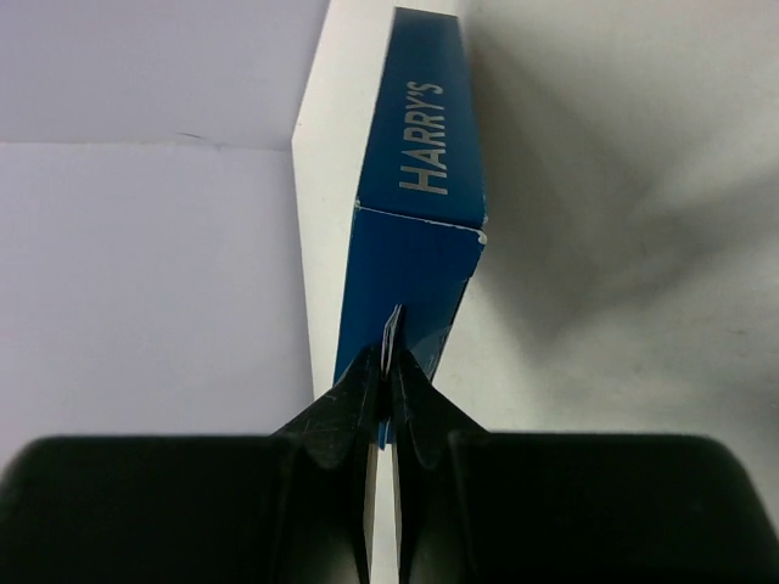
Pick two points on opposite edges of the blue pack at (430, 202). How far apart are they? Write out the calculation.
Physical size ≈ 3.3 cm
Edge pixels: (358, 193), (485, 209)
Size in the image = sqrt((485 - 358)^2 + (209 - 193)^2) = 128 px
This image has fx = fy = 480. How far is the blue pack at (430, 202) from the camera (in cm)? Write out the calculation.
Depth = focal length * physical size / size in the image = 480 * 3.3 / 128 = 12.4 cm
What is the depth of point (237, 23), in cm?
56.4
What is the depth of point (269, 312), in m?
0.810
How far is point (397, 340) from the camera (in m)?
0.141
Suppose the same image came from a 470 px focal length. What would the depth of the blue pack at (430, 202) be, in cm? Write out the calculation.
Depth = focal length * physical size / size in the image = 470 * 3.3 / 128 = 12.1 cm
